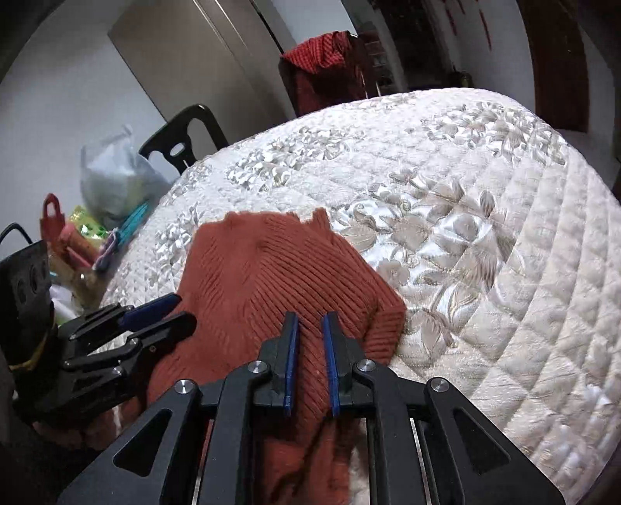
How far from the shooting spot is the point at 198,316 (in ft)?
0.50

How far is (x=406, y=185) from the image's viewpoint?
19.8 centimetres

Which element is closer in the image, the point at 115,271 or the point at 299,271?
the point at 299,271

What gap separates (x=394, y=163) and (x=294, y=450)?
25.5 cm

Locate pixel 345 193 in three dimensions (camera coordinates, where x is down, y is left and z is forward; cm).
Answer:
(-6.5, -3.6, 22.5)

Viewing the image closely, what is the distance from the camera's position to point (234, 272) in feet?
0.53

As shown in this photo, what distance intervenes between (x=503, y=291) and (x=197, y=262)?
0.23 meters

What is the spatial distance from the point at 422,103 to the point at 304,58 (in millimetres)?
661

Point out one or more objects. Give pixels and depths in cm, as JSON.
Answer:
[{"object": "plastic bag", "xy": [116, 175], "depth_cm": 59.5}]

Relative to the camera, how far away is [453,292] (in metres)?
0.12

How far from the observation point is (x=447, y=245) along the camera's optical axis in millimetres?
145

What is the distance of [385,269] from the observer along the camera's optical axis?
0.16m

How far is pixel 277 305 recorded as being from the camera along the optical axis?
128 mm

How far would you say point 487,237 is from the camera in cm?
13.3

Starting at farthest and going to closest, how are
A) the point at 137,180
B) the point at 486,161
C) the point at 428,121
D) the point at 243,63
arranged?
the point at 243,63
the point at 137,180
the point at 428,121
the point at 486,161

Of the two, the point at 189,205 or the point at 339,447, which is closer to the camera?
the point at 339,447

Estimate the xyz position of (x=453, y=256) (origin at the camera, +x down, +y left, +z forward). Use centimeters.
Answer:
(-0.2, -9.6, 13.8)

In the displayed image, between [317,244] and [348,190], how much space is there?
0.10m
